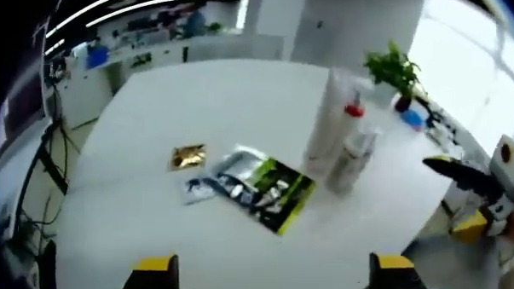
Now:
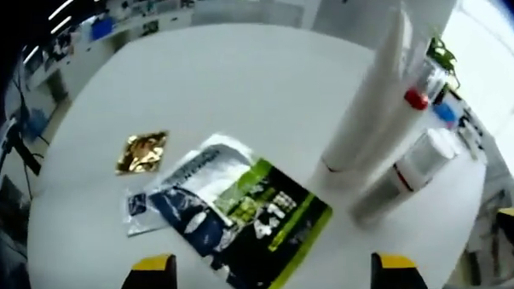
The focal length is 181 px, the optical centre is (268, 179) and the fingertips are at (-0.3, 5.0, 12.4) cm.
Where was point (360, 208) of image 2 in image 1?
[332, 177]
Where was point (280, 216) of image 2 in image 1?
[285, 186]
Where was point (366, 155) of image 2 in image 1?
[329, 147]
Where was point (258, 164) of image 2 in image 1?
[269, 160]
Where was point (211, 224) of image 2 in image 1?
[246, 191]
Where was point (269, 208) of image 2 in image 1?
[278, 182]
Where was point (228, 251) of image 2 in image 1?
[257, 204]
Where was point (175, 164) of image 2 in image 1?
[216, 162]
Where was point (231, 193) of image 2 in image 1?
[254, 176]
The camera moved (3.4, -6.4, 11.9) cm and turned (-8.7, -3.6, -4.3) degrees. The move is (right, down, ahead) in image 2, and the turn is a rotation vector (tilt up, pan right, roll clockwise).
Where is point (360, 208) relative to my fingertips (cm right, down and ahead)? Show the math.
Same point in image 1: (332, 177)
Lens distortion: large, but it has little effect on this depth
With the camera's turn undone = (332, 177) rotated by (8.7, 3.6, 4.3) degrees = (347, 154)
Disparity in y = 154 - 208 = -54 px
Pixels from centre = 154 - 179 = -25 px
Depth = (focal length * move down - pixels from centre * move ahead) / disparity = (181 * (-6.4) - (-25) * 11.9) / (-54) = (-1158.4 - (-297.5)) / (-54) = -860.9 / (-54) = 15.9 cm
Right of the camera ~ 9.0 cm
Down from the camera ~ 2.9 cm
Offset = (right, down, depth) - fingertips = (9.0, 2.9, 15.9) - (-0.3, 5.0, 12.4) = (9.3, -2.1, 3.5) cm
Would the fingertips close on that exact spot? no
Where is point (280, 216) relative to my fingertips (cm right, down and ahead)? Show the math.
Same point in image 1: (285, 186)
Lens distortion: small
With the camera's turn undone = (285, 186) rotated by (8.7, 3.6, 4.3) degrees = (297, 160)
Disparity in y = 160 - 216 = -56 px
Pixels from centre = 160 - 179 = -19 px
Depth = (focal length * move down - pixels from centre * move ahead) / disparity = (181 * (-6.4) - (-19) * 11.9) / (-56) = (-1158.4 - (-226.1)) / (-56) = -932.3 / (-56) = 16.6 cm
Right of the camera ~ 1.1 cm
Down from the camera ~ 3.6 cm
Offset = (right, down, depth) - fingertips = (1.1, 3.6, 16.6) - (-0.3, 5.0, 12.4) = (1.4, -1.4, 4.2) cm
Would the fingertips close on that exact spot? no
